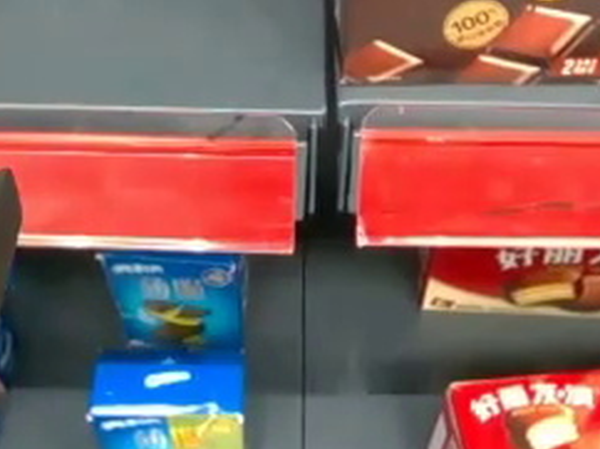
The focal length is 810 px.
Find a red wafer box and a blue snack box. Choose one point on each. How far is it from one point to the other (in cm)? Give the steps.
Red wafer box: at (571, 440), depth ≈ 49.3 cm
Blue snack box: at (169, 395), depth ≈ 50.0 cm
Gap in the image plane ≈ 24.7 cm
Depth gap = 50.0 − 49.3 = 0.7 cm
Total distance = √(gap in the image plane² + depth gap²) = √(24.7² + 0.7²) = 24.7 cm
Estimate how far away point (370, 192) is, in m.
0.26
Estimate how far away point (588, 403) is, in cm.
50.4
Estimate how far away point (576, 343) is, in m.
0.64
